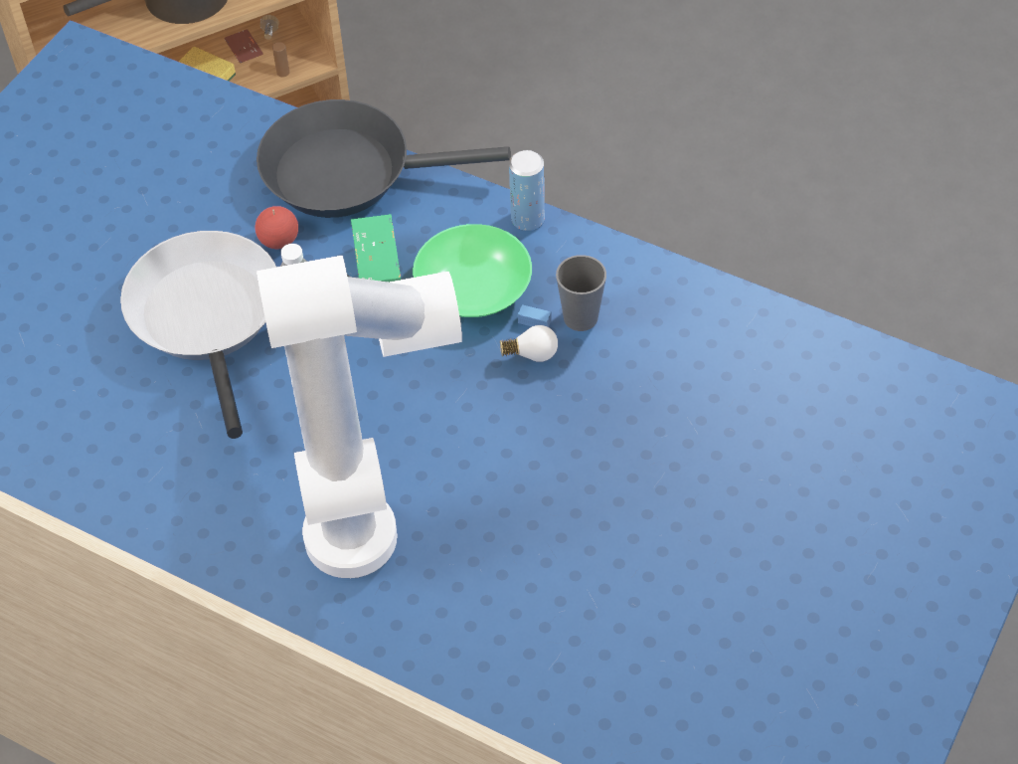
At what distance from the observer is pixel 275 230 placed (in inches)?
110.58

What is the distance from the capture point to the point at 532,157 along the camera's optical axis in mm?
2774

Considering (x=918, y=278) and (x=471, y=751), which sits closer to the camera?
(x=471, y=751)

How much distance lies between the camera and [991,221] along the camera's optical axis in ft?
13.33

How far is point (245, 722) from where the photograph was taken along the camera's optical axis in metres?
2.64

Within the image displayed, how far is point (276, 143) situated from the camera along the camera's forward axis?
116.42 inches

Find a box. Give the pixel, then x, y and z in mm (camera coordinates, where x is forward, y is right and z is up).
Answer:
(376, 249), at (2763, -201, 201)

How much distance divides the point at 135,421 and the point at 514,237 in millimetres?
634

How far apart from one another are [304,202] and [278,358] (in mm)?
307

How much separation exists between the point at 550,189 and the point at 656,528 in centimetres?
173.9

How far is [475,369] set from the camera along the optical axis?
270.8cm

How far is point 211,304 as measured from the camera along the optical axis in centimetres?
278.8

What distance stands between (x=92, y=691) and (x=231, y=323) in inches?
25.21

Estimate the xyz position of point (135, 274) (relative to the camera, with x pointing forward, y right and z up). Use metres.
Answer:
(2.784, -0.569, 0.164)

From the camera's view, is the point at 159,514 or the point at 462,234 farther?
the point at 462,234

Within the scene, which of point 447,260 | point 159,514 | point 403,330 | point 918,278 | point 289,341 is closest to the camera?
point 289,341

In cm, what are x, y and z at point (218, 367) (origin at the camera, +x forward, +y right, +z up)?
(265.9, -42.3, 2.1)

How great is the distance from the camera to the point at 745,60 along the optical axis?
437.9cm

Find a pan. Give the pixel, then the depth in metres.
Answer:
(344, 157), 2.961 metres
